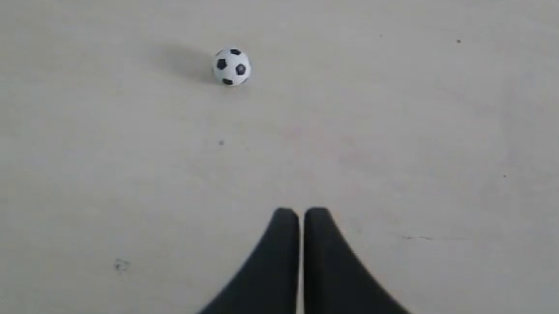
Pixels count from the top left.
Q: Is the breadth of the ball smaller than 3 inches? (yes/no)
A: yes
